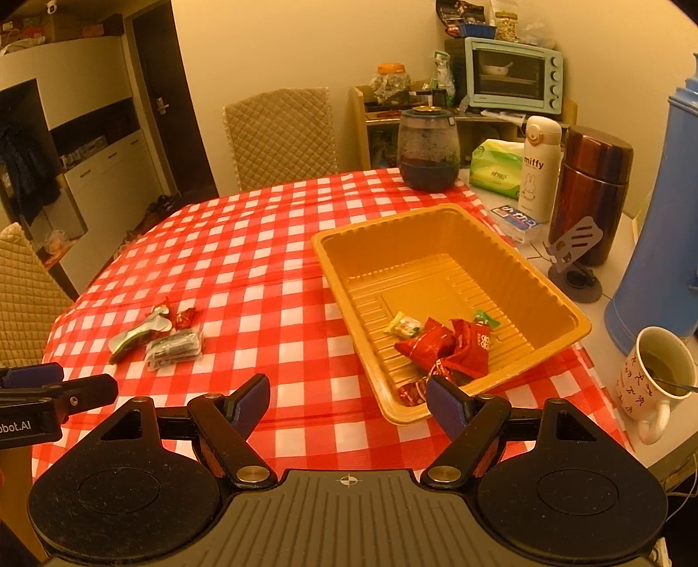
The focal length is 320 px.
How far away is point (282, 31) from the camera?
1.016 metres

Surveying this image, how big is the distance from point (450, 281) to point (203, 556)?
407 mm

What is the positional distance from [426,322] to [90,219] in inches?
99.23

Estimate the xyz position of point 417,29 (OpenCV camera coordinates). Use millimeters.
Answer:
(300, -1178, 1020)

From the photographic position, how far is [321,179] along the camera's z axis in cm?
72.2

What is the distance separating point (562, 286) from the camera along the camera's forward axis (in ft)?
1.231

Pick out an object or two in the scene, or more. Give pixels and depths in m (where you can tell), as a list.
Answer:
- orange tray [537, 279]: 0.299 m
- white-green packet [135, 334]: 0.371 m
- mug [655, 380]
- toaster oven [511, 74]: 0.933 m
- small yellow-green candy [404, 325]: 0.345 m
- dark glass jar [430, 151]

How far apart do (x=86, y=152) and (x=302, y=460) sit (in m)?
2.897

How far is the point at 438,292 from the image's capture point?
0.395 meters

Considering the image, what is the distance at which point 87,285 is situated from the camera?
177.5 cm

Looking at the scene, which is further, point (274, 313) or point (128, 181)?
point (128, 181)

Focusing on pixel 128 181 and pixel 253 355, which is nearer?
pixel 253 355

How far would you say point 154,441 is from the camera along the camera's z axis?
6.1 cm

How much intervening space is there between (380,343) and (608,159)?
0.390 m

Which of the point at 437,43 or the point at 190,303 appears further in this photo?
the point at 437,43

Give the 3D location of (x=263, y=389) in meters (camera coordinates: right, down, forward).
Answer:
(-0.032, 0.033, 0.117)

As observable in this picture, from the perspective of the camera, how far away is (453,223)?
0.425 m

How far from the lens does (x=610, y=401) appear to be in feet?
0.793
